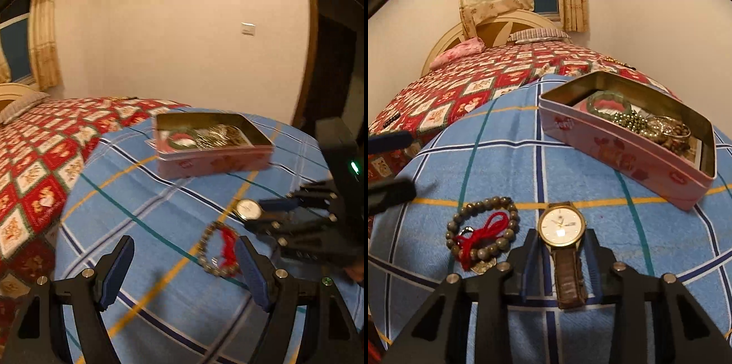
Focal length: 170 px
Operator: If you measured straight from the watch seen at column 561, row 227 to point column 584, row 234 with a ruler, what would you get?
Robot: 0.017m.
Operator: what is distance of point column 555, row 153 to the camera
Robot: 0.176m.
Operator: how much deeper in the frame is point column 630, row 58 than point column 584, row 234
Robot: 1.333m.
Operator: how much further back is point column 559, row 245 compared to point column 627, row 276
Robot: 0.045m.
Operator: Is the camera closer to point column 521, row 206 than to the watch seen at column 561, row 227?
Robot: No.
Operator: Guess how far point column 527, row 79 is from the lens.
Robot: 0.343m.
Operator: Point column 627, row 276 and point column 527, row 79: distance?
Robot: 0.406m.
